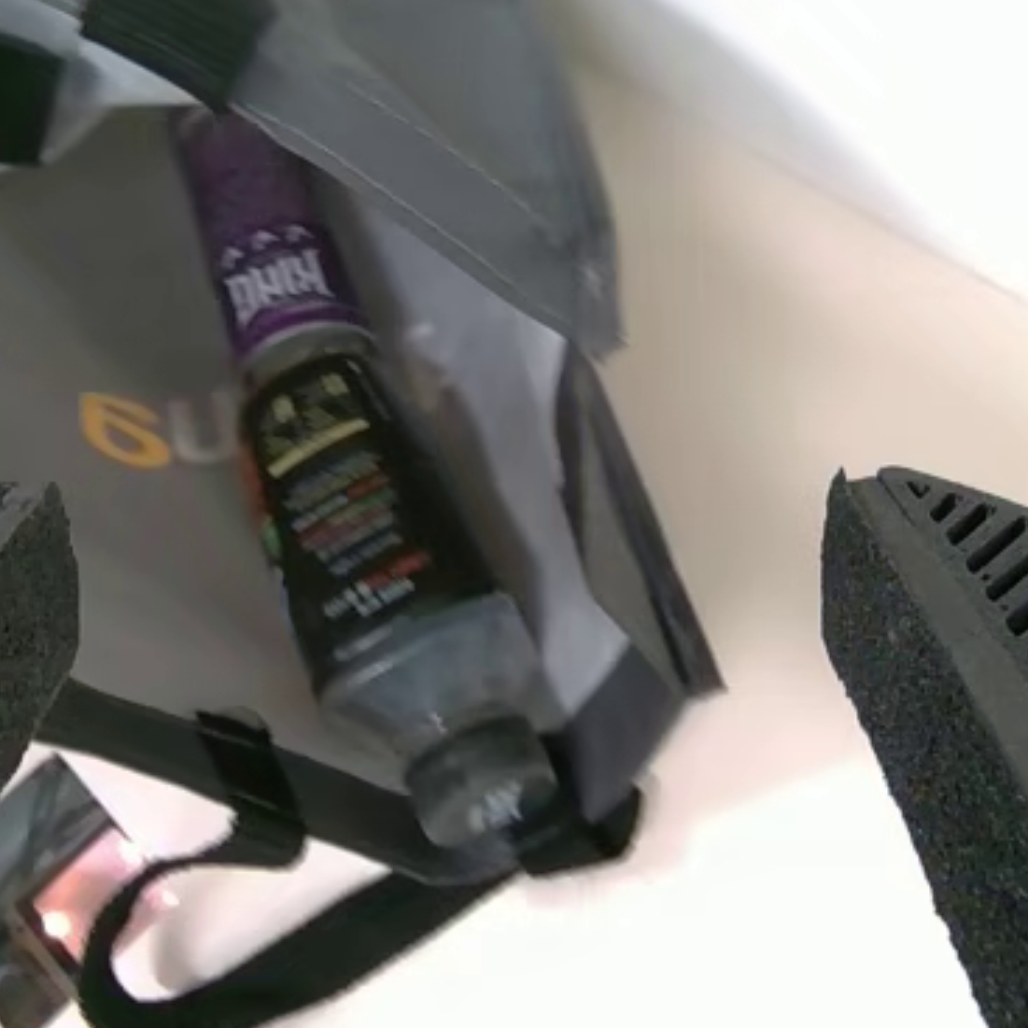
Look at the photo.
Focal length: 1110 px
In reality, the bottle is 58 millimeters wide.
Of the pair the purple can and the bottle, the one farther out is the purple can.
